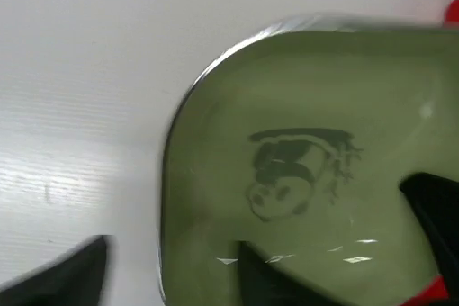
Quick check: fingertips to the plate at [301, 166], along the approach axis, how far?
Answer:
0.038 m
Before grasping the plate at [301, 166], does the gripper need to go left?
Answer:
no
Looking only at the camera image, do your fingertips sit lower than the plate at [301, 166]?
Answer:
yes
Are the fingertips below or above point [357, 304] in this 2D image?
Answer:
above
